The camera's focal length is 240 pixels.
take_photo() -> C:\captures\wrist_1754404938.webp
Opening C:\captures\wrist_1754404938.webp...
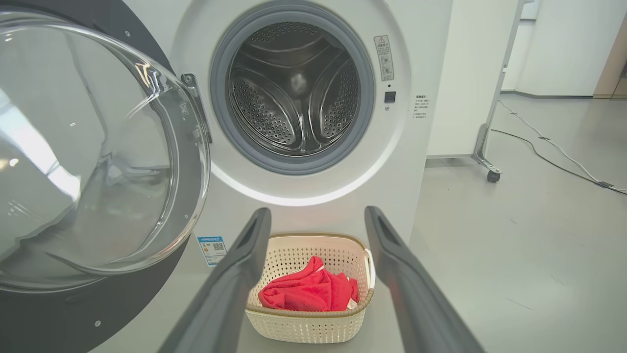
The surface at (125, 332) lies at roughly 536 mm from the camera.
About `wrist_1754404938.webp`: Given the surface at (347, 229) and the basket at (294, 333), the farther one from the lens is the surface at (347, 229).
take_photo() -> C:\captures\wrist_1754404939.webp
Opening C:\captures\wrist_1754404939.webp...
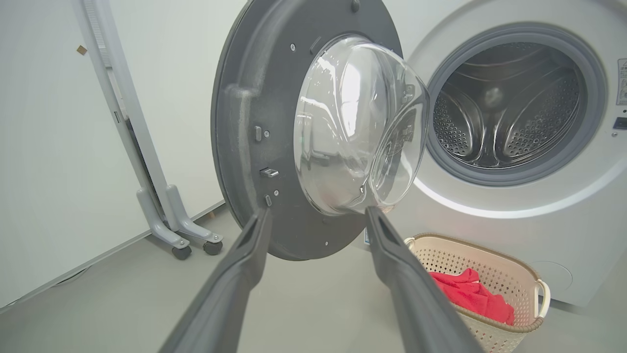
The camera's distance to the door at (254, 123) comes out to 245 mm.
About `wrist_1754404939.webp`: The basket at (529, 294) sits 489 mm from the camera.
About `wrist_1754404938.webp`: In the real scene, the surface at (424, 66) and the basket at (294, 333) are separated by 538 mm, point to point.
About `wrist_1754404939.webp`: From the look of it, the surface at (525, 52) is 613 mm from the camera.
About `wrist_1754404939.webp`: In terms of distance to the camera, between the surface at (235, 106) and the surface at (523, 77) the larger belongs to the surface at (523, 77).
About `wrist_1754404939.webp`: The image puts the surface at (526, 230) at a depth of 516 mm.
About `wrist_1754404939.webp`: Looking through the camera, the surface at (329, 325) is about 568 mm away.
